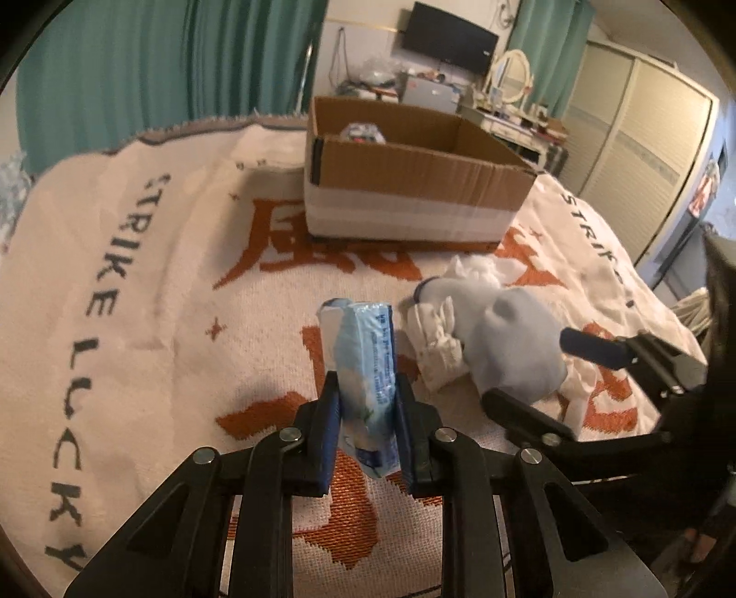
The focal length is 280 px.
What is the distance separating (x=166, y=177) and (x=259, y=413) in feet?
1.14

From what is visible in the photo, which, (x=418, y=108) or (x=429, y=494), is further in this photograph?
(x=418, y=108)

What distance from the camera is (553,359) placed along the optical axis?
14.8cm

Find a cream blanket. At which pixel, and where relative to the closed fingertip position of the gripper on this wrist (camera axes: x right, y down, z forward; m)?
(138, 276), offset (-0.219, -0.067, 0.079)

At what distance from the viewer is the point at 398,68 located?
1354mm

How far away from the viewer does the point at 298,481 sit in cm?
6.4

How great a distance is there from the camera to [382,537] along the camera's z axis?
4.92 inches

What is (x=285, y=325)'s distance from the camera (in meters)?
0.20

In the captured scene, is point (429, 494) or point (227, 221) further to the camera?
point (227, 221)

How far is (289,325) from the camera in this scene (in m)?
0.21

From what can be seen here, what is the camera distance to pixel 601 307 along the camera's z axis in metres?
0.29

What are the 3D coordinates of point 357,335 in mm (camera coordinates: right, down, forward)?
(-3, 9, 101)

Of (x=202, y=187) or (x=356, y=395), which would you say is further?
(x=202, y=187)

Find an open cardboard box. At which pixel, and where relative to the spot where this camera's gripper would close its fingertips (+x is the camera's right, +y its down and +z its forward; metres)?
[414,189], offset (0.040, -0.132, 0.081)

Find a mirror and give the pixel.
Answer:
(511, 88)

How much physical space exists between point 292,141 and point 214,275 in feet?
0.99

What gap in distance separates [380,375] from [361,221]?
16.4cm

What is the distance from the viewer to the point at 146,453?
126 mm

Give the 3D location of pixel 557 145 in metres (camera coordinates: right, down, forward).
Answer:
(1.623, -1.382, 1.681)

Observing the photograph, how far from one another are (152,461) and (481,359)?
22.1 cm

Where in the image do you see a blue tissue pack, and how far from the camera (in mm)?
(366, 364), 101 mm
